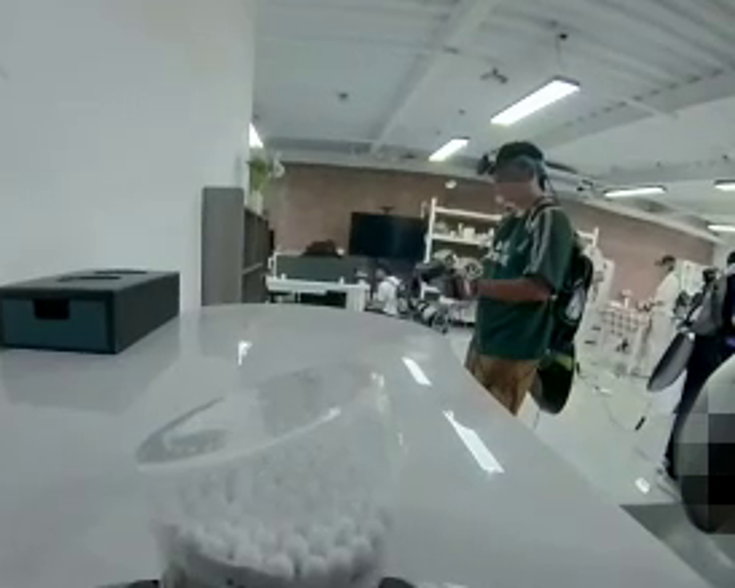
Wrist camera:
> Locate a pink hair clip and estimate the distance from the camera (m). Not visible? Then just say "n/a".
n/a
